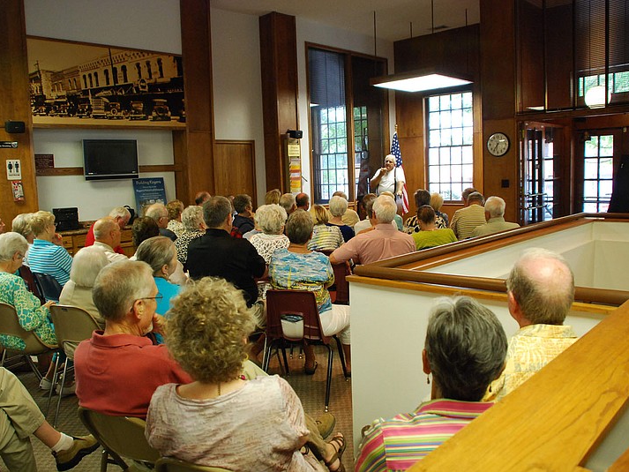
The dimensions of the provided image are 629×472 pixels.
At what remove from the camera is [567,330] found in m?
1.85

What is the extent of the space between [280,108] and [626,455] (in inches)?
370

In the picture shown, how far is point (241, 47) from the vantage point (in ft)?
31.8

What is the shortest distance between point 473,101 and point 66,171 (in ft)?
24.3

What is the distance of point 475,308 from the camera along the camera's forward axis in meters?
1.54

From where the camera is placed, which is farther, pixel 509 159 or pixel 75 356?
pixel 509 159

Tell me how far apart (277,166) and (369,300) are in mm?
7327

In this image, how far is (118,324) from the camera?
7.54 ft

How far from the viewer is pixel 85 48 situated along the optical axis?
302 inches

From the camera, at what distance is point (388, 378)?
2.77 m

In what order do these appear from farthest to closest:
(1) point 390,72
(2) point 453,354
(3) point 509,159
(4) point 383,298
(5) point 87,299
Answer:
(1) point 390,72 → (3) point 509,159 → (5) point 87,299 → (4) point 383,298 → (2) point 453,354

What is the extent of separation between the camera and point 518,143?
9354 mm

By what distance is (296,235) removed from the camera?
12.3 ft

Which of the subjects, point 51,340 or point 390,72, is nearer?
point 51,340

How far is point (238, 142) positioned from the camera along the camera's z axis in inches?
384

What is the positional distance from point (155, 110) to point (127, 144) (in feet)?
2.14

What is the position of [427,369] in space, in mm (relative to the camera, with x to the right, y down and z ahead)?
(311, 367, 1579)

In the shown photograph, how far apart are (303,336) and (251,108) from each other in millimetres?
6978

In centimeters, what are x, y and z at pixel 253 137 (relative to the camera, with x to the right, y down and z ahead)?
(-106, -173, 998)

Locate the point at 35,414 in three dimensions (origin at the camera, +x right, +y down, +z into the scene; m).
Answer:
(-1.24, 0.79, 2.52)

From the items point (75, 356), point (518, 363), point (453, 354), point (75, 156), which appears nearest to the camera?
point (453, 354)

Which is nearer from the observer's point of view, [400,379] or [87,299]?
[400,379]

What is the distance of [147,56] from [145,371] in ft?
23.7
